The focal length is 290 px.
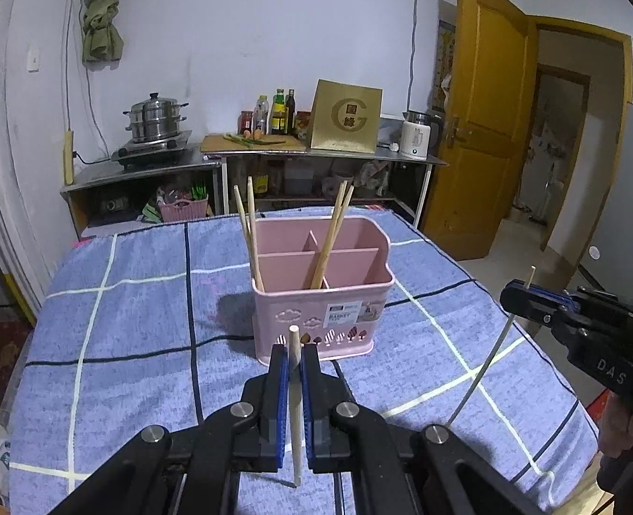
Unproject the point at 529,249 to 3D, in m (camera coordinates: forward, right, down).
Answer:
(2.375, 2.201, -0.121)

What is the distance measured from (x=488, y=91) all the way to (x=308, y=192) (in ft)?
4.17

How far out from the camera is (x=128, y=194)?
1.13 m

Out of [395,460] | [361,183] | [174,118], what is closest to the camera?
[395,460]

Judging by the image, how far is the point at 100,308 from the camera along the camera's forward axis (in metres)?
0.34

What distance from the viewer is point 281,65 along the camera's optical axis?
4.277 feet

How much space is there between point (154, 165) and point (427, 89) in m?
1.65

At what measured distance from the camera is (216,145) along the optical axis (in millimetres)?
1109

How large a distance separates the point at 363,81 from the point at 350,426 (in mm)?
1775

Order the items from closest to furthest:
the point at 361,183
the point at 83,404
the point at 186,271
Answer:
1. the point at 83,404
2. the point at 186,271
3. the point at 361,183

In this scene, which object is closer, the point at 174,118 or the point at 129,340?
the point at 129,340

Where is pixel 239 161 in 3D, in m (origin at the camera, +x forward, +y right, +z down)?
(1.401, -0.391, -0.501)

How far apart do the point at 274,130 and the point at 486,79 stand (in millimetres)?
1281

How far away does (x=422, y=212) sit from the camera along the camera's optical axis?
1632mm

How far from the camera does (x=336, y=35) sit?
126.3 centimetres

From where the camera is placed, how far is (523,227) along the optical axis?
2863mm

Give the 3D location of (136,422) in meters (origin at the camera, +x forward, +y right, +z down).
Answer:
(0.220, -0.185, 0.169)

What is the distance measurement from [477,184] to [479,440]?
1737mm

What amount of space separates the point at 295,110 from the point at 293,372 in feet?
5.21

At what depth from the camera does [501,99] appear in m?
1.30

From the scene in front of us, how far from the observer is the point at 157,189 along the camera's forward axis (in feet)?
3.74

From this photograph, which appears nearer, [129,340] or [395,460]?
[395,460]
